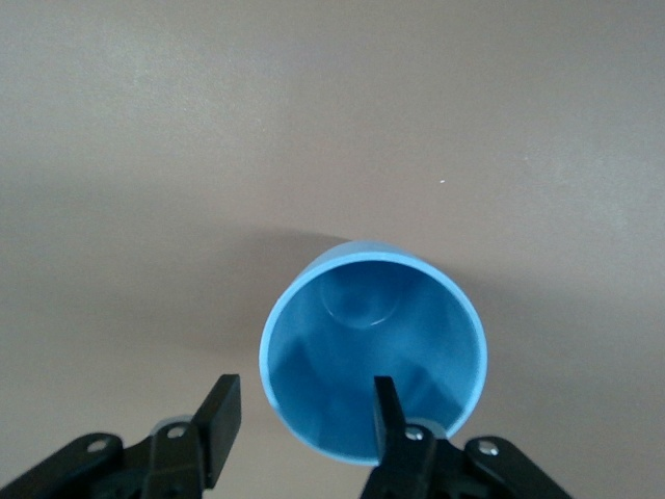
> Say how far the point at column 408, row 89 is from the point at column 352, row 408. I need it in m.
about 0.169 m
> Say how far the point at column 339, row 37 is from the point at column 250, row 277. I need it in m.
about 0.145 m
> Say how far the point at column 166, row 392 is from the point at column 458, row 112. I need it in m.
about 0.247 m
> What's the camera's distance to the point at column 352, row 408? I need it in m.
about 0.176 m
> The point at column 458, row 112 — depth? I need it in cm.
about 22.4 cm
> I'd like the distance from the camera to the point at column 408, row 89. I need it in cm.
about 22.3 cm
